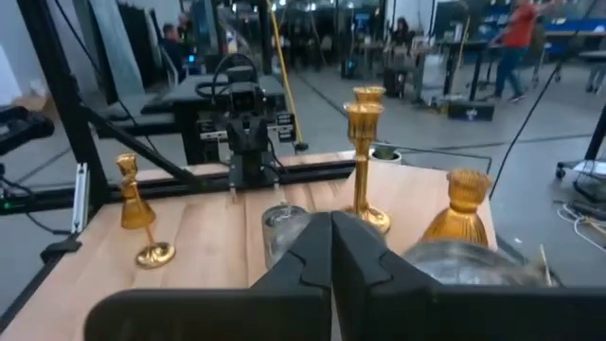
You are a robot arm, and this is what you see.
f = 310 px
The surface at (x=520, y=34) has a depth from the camera of 4.15 meters.
Between the surface at (x=456, y=47) and the surface at (x=563, y=212), the distance is 3.00 meters.
Between the surface at (x=456, y=47) and the surface at (x=291, y=266), the nearer to the camera turns out to be the surface at (x=291, y=266).
The camera is separated from the surface at (x=338, y=44) by 5.42 meters.
